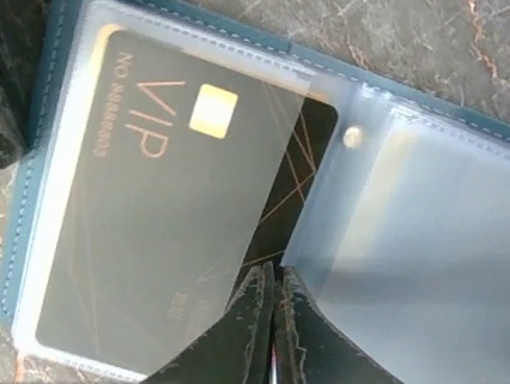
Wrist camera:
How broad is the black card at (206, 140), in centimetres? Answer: It measures about 5.6 centimetres.
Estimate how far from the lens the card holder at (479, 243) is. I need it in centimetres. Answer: About 14.4 centimetres from the camera.
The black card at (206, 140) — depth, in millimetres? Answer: Maybe 145 millimetres.
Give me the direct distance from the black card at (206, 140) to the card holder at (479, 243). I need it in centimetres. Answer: Straight line: 6.9 centimetres.
